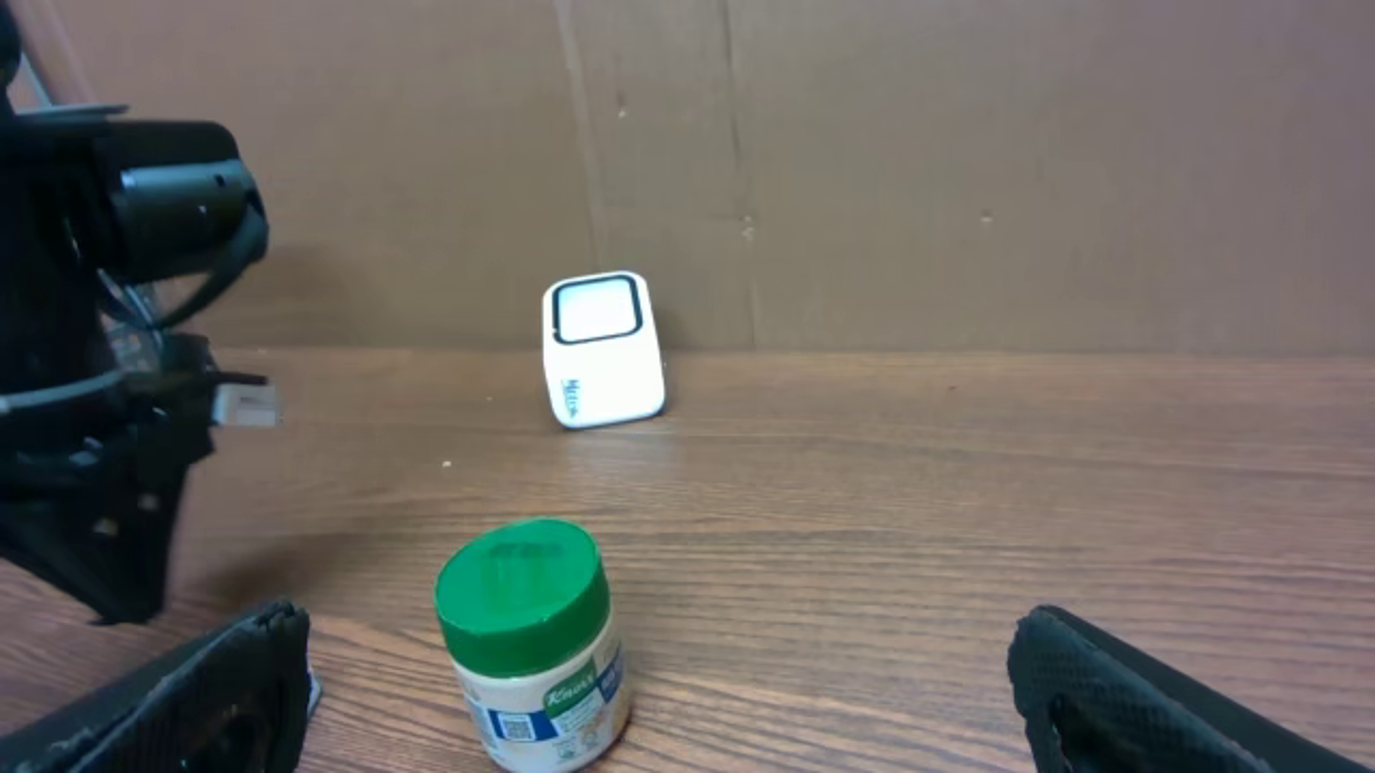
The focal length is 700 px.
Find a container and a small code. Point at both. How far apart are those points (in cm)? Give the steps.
Container: at (523, 591), depth ≈ 26.2 cm
Small code: at (518, 731), depth ≈ 25.9 cm
Gap in the image plane ≈ 5.1 cm
Depth gap = 26.2 - 25.9 = 0.3 cm
Total distance = √(gap in the image plane² + depth gap²) = √(5.1² + 0.3²) = 5.1 cm
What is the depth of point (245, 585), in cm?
42.4
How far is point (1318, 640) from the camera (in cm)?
29.5
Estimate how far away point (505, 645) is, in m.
0.242
